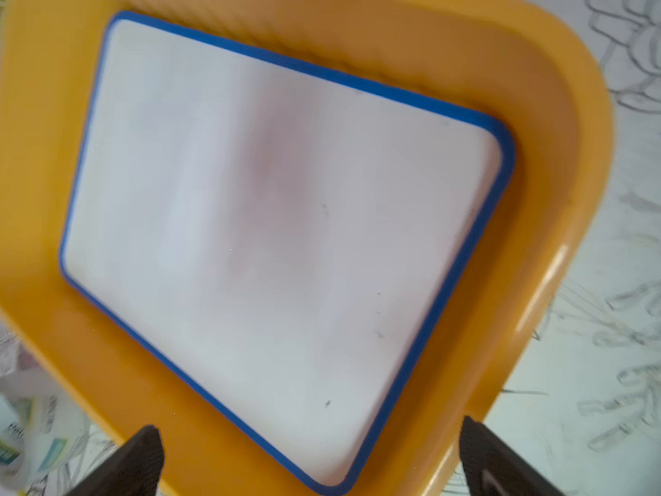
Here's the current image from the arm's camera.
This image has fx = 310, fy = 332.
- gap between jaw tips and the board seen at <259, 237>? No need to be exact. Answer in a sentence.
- The distance separating the board seen at <259, 237> from the fingertips is 12 centimetres.
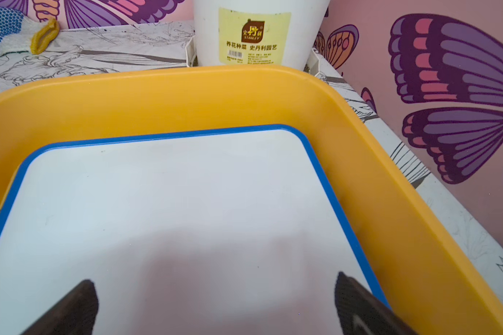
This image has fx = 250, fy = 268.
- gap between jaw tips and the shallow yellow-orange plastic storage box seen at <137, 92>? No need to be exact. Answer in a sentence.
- The distance separating the shallow yellow-orange plastic storage box seen at <137, 92> from the fingertips is 14 centimetres.
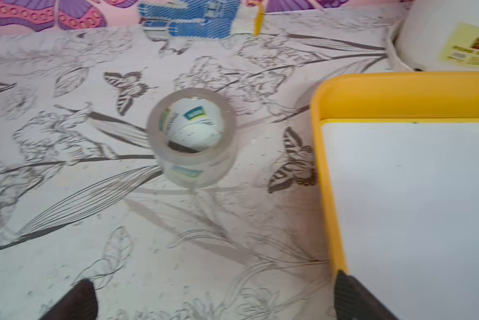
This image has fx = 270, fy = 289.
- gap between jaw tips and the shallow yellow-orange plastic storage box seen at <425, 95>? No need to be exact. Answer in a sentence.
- The distance separating the shallow yellow-orange plastic storage box seen at <425, 95> from the fingertips is 33 centimetres.
